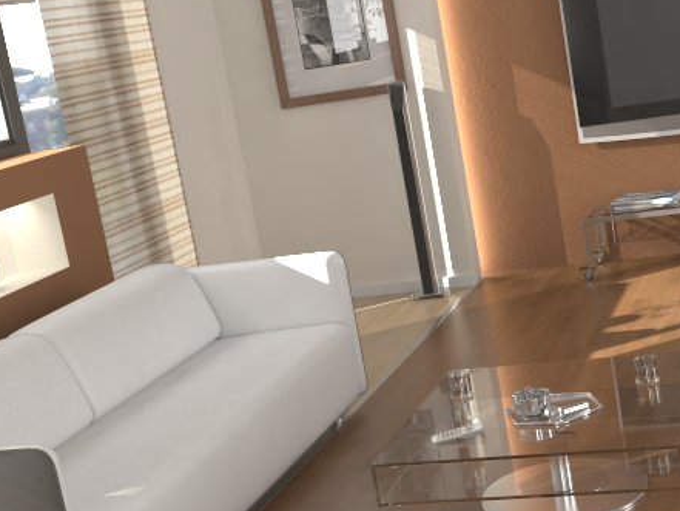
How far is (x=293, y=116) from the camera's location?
25.1 feet

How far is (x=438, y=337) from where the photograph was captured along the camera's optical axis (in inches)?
256

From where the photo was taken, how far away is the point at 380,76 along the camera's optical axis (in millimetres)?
7414

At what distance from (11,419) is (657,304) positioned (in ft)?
10.6

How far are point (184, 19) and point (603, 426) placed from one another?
13.6 feet

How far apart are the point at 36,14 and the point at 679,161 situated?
3.36 metres

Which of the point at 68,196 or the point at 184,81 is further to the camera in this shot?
the point at 184,81

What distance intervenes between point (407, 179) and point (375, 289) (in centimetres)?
75

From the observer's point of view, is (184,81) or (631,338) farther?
(184,81)

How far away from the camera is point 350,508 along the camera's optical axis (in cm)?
448

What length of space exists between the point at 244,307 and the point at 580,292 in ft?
6.68

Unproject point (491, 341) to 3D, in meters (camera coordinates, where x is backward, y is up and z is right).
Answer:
(-6.24, -0.40, 0.69)

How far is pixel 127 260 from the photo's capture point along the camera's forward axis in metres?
6.45

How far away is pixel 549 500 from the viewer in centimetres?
419

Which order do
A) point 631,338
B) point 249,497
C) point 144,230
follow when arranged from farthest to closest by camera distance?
point 144,230 → point 631,338 → point 249,497

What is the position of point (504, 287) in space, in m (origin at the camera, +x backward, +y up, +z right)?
(-7.29, -0.17, 0.89)

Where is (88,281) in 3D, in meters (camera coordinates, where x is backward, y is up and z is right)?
(-5.96, -0.11, -1.07)

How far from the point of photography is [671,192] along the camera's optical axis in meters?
7.07

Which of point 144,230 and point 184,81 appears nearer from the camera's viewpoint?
point 144,230

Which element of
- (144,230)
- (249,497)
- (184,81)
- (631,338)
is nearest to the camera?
(249,497)

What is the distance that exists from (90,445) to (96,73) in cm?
244

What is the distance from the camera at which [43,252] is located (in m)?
5.86

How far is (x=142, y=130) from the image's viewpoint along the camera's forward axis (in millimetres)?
6715
